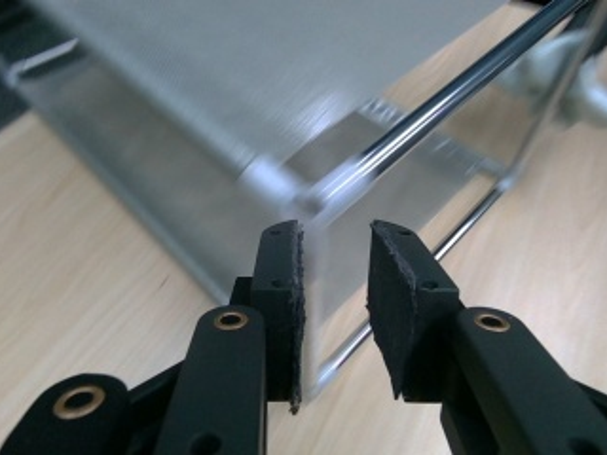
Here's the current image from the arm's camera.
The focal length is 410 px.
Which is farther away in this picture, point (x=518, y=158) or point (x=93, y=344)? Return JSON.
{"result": "point (x=518, y=158)"}
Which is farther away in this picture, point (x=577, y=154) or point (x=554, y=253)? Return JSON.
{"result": "point (x=577, y=154)"}
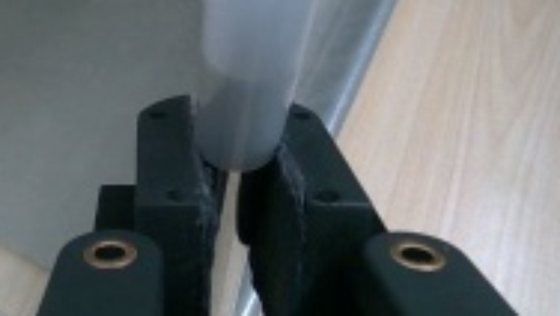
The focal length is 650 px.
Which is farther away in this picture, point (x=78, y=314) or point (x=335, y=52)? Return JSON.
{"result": "point (x=335, y=52)"}
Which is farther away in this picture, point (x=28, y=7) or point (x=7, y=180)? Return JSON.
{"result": "point (x=28, y=7)"}
